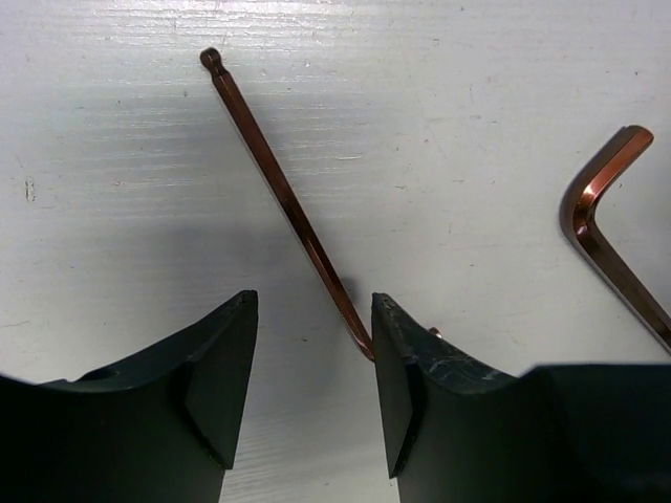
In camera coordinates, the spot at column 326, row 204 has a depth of 151 millimeters.
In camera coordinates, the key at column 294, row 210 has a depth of 148 millimeters.
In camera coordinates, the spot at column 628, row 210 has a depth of 184 millimeters.
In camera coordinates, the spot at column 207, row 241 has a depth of 147 millimeters.
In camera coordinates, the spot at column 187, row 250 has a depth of 147 millimeters.
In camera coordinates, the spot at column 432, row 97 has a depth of 143 millimeters.
